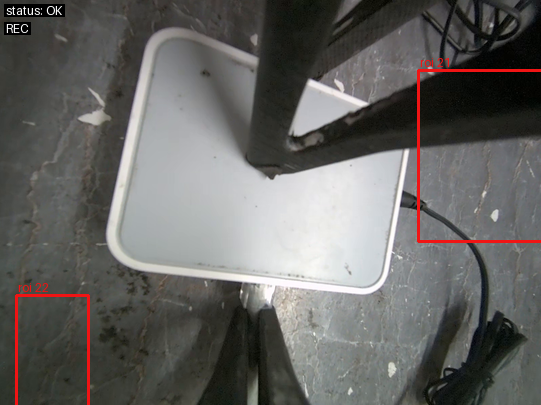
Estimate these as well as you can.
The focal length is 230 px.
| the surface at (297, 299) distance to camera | 11.0cm. |
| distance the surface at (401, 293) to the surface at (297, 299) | 6.4cm. |
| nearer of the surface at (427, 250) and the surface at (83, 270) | The surface at (83, 270). |
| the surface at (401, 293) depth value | 13.3cm. |
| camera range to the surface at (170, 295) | 9.0cm. |
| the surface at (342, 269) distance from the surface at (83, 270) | 9.9cm. |
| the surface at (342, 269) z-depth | 9.7cm. |
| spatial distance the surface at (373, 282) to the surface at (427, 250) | 5.9cm. |
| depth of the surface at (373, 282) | 10.2cm. |
